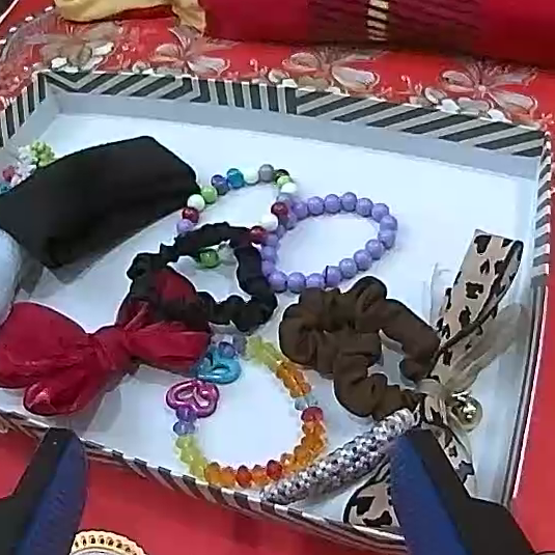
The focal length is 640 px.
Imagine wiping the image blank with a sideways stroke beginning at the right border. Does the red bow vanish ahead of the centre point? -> no
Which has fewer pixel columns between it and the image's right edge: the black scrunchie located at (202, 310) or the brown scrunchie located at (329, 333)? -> the brown scrunchie
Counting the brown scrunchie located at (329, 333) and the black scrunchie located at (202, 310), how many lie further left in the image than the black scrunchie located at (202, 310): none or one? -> none
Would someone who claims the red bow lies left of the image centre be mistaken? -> no
